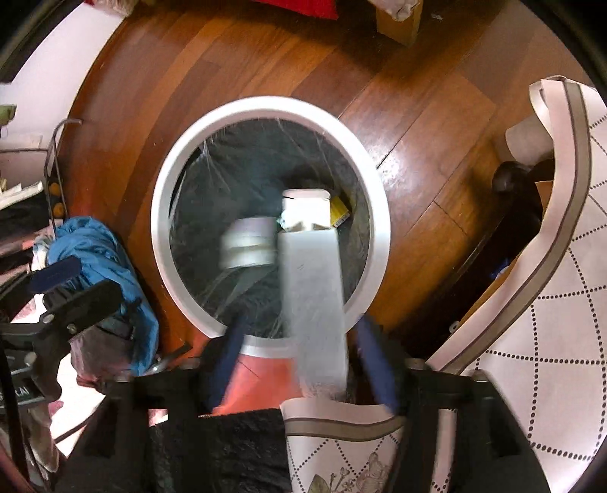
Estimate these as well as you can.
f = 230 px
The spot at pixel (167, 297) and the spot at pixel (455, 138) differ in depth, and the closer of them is the spot at pixel (455, 138).
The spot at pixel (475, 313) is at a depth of 186 millimeters.
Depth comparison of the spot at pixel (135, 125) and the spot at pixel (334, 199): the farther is the spot at pixel (135, 125).
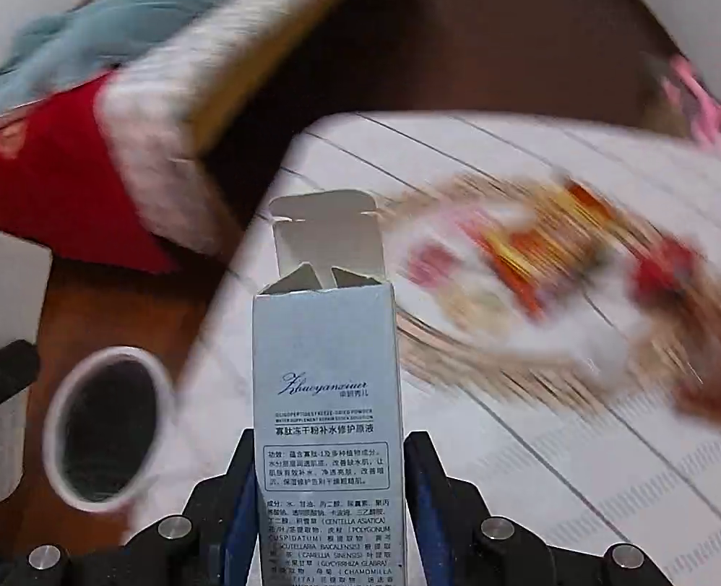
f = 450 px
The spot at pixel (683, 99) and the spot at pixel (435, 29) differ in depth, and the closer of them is the spot at pixel (683, 99).
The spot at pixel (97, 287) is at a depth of 1075 millimeters.
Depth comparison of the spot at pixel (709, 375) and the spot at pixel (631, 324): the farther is the spot at pixel (631, 324).
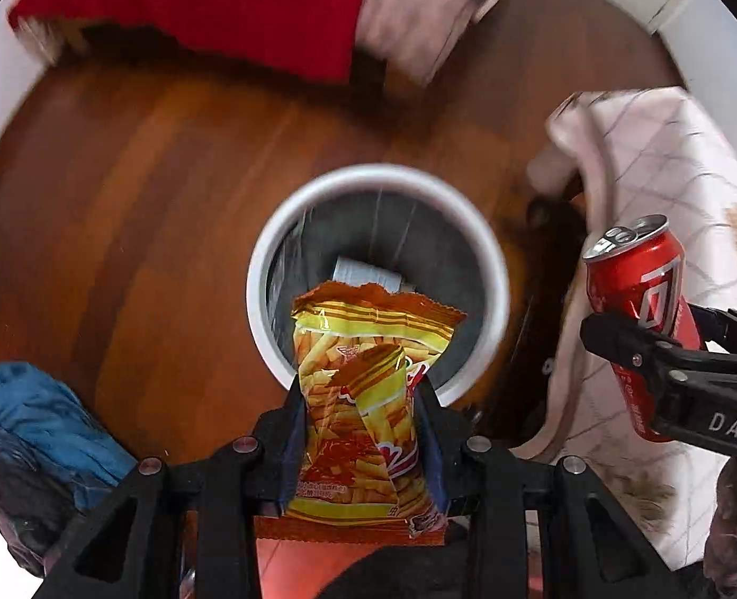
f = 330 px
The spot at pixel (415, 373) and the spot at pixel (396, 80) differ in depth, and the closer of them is the spot at pixel (415, 373).
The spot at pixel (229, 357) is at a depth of 532 millimeters.
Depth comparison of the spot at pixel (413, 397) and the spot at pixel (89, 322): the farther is the spot at pixel (89, 322).
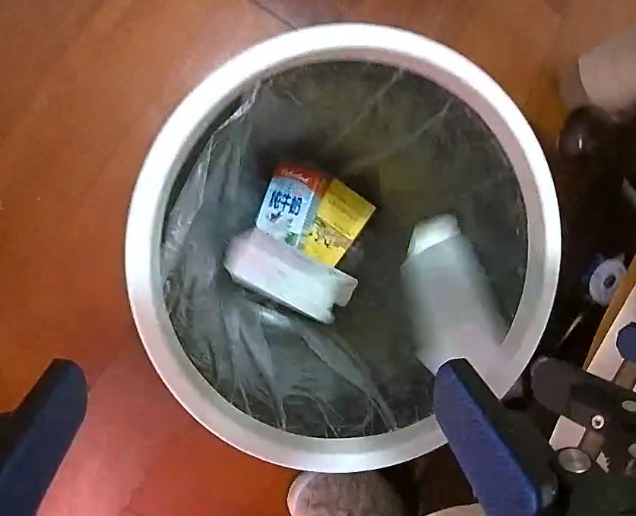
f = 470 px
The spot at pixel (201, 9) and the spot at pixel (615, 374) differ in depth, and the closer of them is the spot at pixel (615, 374).
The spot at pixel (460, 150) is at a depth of 296 millimeters.
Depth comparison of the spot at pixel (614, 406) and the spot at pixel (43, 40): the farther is the spot at pixel (43, 40).
